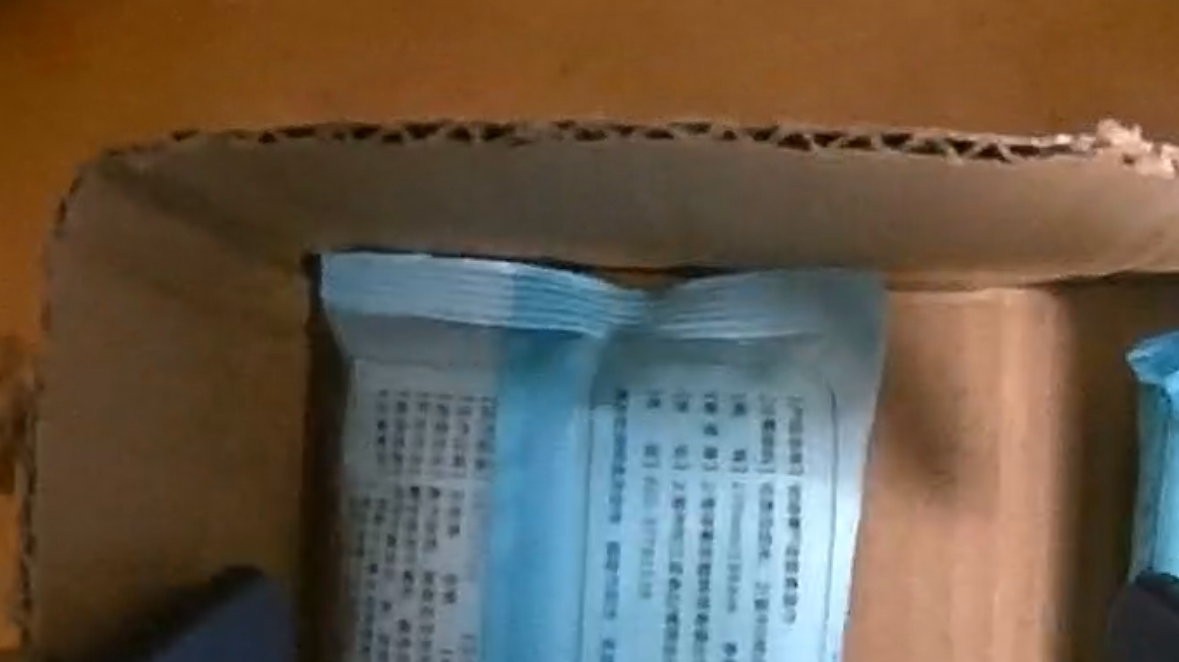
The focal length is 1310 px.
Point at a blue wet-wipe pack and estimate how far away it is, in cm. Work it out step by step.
Location: (600, 494)
Endpoints: (341, 609), (845, 609)
Apparent size = 845 - 341 = 504 px
Physical size ≈ 6.4 cm
Depth = focal length * physical size / apparent size = 1310 * 6.4 / 504 = 16.6 cm
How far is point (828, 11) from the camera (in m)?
0.191
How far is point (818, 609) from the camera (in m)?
0.158
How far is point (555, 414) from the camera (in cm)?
15.8
